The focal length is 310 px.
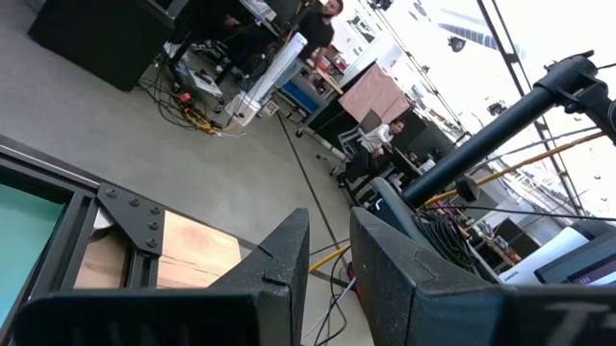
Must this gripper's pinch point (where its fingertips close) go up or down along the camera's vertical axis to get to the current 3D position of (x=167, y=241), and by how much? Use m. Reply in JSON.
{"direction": "down", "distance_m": 0.046}

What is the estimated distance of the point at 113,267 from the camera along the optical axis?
23.4cm

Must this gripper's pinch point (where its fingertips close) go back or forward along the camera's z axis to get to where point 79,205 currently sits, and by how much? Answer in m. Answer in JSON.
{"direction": "forward", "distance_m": 0.131}

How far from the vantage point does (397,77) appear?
15.895ft

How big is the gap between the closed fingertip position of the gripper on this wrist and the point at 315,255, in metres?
2.36

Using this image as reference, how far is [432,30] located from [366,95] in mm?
1289

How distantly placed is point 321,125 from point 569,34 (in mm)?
3226

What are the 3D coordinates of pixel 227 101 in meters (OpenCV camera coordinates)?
(-0.773, -0.713, 3.091)

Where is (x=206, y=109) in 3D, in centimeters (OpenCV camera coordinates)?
(-88.2, -57.0, 276.9)

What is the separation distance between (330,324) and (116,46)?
2.18 metres

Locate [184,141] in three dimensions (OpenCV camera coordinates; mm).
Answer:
(-859, -222, 2203)

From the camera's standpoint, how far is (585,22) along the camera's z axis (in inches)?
121.79

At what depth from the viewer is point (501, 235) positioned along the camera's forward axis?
16.425 feet

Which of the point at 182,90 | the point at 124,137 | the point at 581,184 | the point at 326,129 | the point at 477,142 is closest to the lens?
the point at 477,142

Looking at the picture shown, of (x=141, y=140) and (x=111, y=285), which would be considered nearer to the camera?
(x=111, y=285)

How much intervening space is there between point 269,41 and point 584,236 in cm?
284.4

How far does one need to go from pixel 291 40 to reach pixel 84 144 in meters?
2.20

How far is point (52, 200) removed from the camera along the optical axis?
240mm

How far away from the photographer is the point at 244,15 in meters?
2.62

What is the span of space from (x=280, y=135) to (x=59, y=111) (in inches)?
105.66

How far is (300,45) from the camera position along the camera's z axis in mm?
3121

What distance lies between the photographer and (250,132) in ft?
10.88

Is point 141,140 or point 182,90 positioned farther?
point 182,90

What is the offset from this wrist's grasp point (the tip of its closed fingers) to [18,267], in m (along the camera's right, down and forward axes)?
(-0.188, 0.040, 0.082)

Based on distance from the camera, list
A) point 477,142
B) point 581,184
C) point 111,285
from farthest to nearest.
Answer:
point 581,184 > point 477,142 > point 111,285

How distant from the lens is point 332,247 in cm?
269.8
